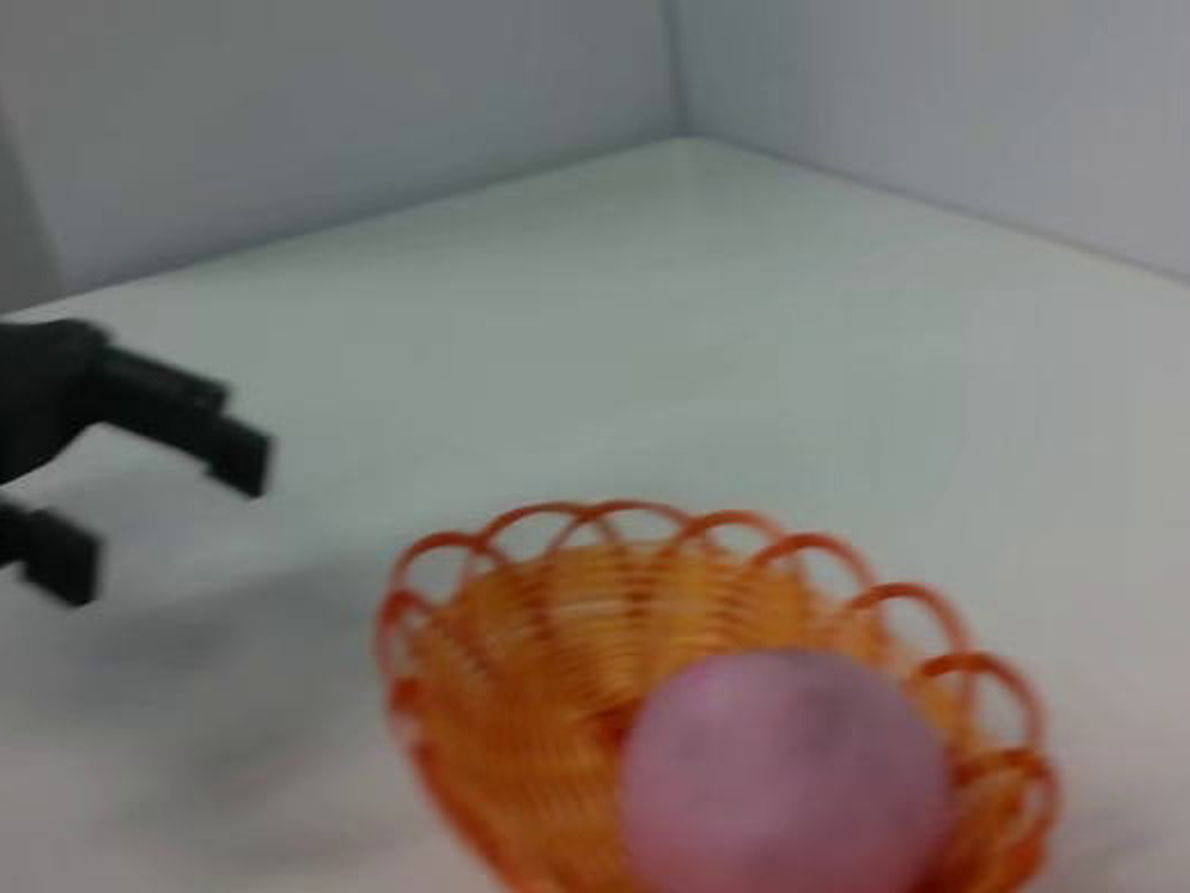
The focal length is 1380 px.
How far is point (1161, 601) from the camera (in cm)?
36.8
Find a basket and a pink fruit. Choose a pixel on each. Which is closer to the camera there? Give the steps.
Basket: at (519, 674), depth ≈ 35.4 cm
Pink fruit: at (789, 786), depth ≈ 25.1 cm
Depths: 25.1 < 35.4
Closer to the camera: pink fruit
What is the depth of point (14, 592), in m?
0.47
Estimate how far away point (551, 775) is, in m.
0.32
